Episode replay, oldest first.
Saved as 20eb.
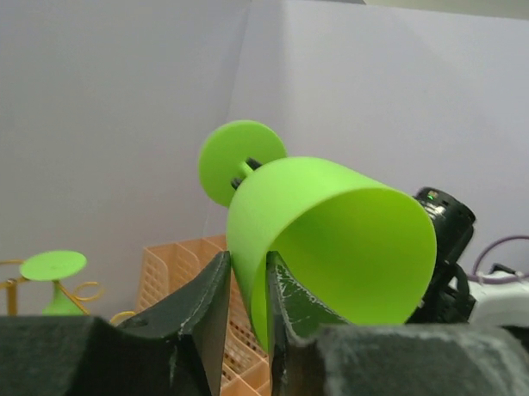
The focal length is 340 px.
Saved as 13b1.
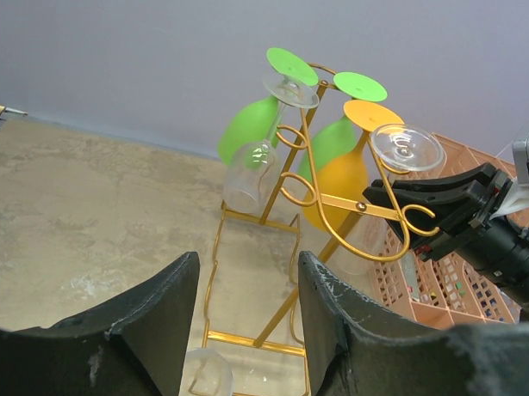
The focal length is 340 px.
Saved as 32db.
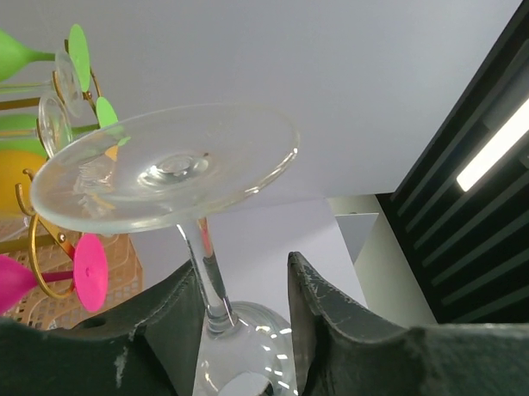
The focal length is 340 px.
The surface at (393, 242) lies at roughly 2643 millimetres from the camera.
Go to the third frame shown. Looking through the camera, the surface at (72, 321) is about 815 millimetres away.
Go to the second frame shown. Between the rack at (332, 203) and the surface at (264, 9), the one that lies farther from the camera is the surface at (264, 9).
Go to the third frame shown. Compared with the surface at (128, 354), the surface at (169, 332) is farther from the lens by 24 millimetres.
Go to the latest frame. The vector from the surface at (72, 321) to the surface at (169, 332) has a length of 904 millimetres.
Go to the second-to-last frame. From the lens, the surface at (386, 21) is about 637 millimetres away.
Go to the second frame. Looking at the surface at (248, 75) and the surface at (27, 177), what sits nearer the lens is the surface at (27, 177).
